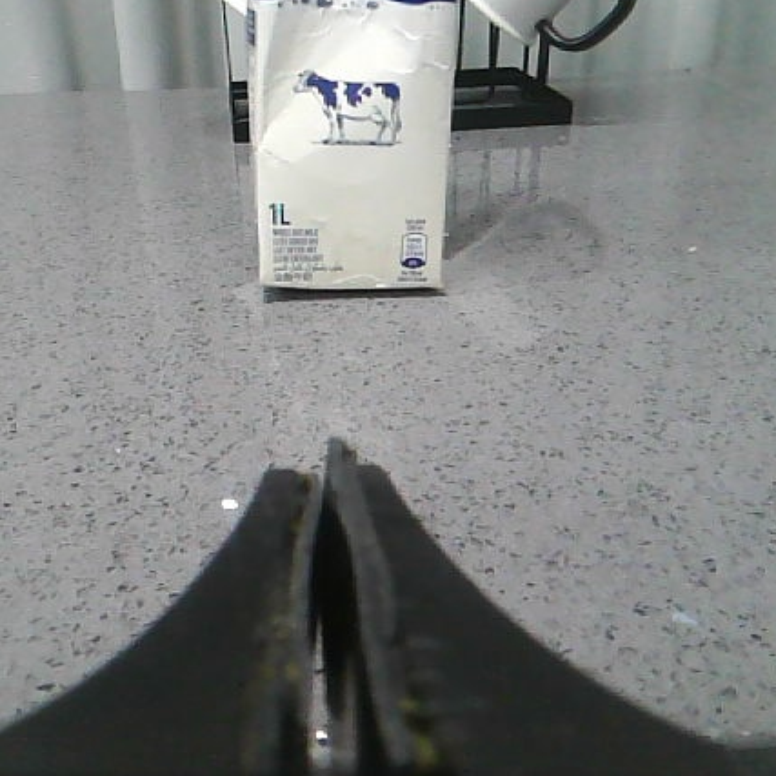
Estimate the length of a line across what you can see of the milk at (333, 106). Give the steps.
True size ≈ 7.2 cm
Endpoints: (251, 106), (449, 106)
Size in pixels = 449 - 251 = 198 px
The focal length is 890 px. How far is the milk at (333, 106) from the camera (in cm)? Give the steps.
Depth = focal length * true size / size in pixels = 890 * 7.2 / 198 = 32.4 cm
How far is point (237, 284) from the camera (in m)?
0.38
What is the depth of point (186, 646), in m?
0.07
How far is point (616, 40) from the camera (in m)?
0.75
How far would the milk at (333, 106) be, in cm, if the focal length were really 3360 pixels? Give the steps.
Depth = focal length * true size / size in pixels = 3360 * 7.2 / 198 = 122.2 cm
